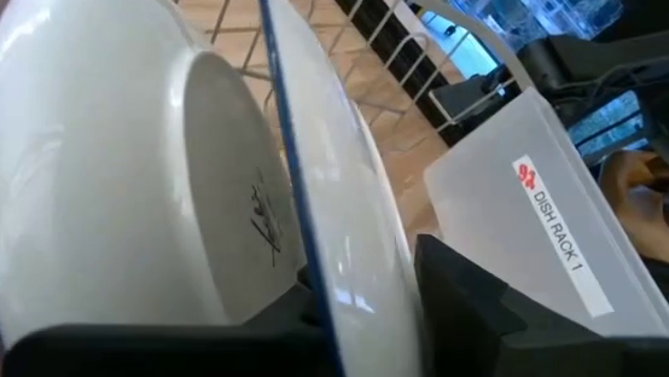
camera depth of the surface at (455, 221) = 30.2 centimeters
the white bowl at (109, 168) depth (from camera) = 8.2 centimeters
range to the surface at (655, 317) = 20.2 centimeters
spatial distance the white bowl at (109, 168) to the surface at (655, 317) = 25.8 centimeters
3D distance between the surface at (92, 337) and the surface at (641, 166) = 132.4 centimeters
